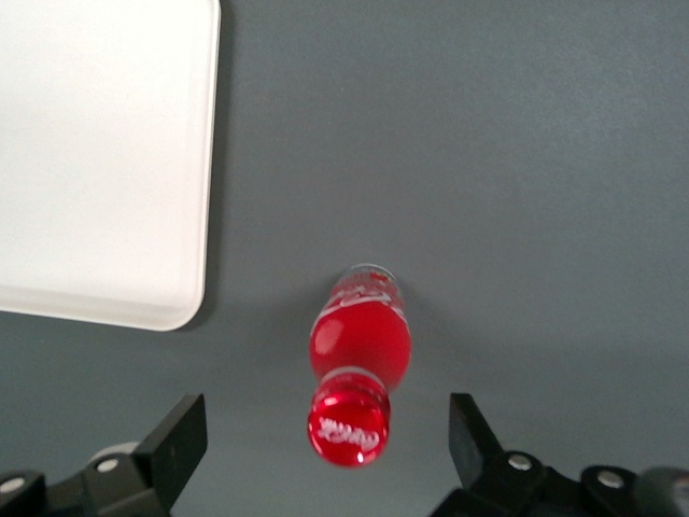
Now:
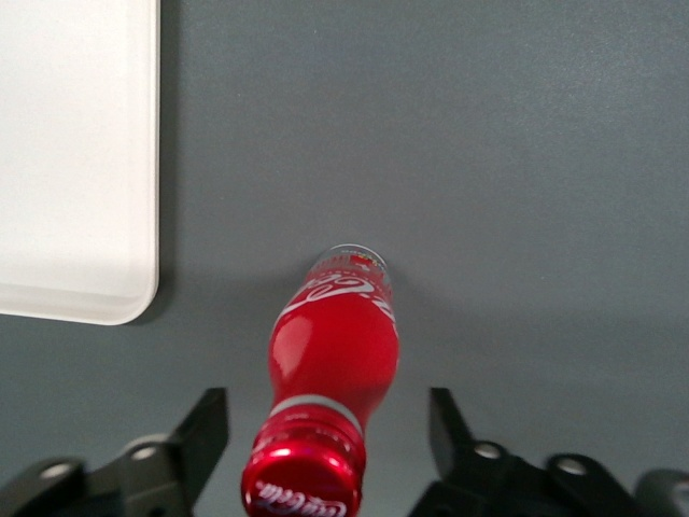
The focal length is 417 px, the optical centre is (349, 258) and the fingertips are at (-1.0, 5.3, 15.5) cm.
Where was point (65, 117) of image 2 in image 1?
[133, 157]
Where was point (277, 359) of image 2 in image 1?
[318, 349]
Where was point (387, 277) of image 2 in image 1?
[399, 292]
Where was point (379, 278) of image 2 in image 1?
[394, 292]
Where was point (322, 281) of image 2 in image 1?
[350, 292]
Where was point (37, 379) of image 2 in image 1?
[93, 378]
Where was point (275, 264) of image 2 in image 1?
[303, 280]
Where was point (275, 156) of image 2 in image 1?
[306, 190]
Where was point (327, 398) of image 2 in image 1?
[364, 369]
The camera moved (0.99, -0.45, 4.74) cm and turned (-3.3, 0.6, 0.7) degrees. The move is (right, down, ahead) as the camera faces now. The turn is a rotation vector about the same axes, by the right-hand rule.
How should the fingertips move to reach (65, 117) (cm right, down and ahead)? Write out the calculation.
In image 1: (133, 157)
Lens distortion: small
Corrected for the turn = (133, 157) rotated by (3.3, -0.6, -0.7) degrees = (123, 133)
Parallax in x = 123 - 65 = 58 px
Pixels from centre = 123 - 349 = -226 px
Depth = (focal length × move right - pixels from centre × move ahead) / parallax = (417 × 0.99 - (-226) × 4.74) / 58 = (412.83 - (-1071.24)) / 58 = 1484.07 / 58 = 25.6 cm
Right of the camera ≈ -17.8 cm
Down from the camera ≈ -8.8 cm
Offset = (right, down, depth) - fingertips = (-17.8, -8.8, 25.6) - (-1.0, 5.3, 15.5) = (-16.8, -14.1, 10.1) cm
Is that point where the fingertips would close? no
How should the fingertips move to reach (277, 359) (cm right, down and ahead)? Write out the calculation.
In image 1: (318, 349)
Lens distortion: small
Corrected for the turn = (318, 349) rotated by (3.3, -0.6, -0.7) degrees = (315, 325)
Parallax in x = 315 - 277 = 38 px
Pixels from centre = 315 - 349 = -34 px
Depth = (focal length × move right - pixels from centre × move ahead) / parallax = (417 × 0.99 - (-34) × 4.74) / 38 = (412.83 - (-161.16)) / 38 = 573.99 / 38 = 15.1 cm
Right of the camera = (x - centre x) × depth / focal length = (277 - 349) × 15.1 / 417 = -2.6 cm
Down from the camera = (y - centre y) × depth / focal length = (359 - 258) × 15.1 / 417 = 3.7 cm
Offset = (right, down, depth) - fingertips = (-2.6, 3.7, 15.1) - (-1.0, 5.3, 15.5) = (-1.6, -1.6, -0.4) cm
Is that point where the fingertips would close? maybe
